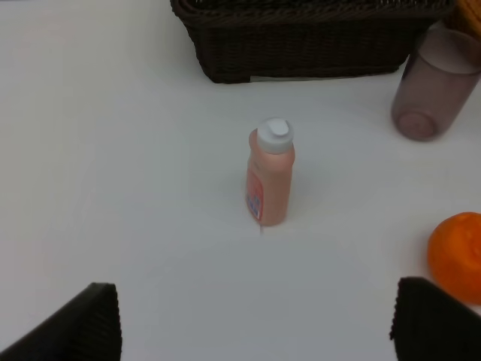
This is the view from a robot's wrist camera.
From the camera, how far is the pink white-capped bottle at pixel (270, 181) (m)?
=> 0.365 m
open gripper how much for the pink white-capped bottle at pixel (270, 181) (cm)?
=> 3.8 cm
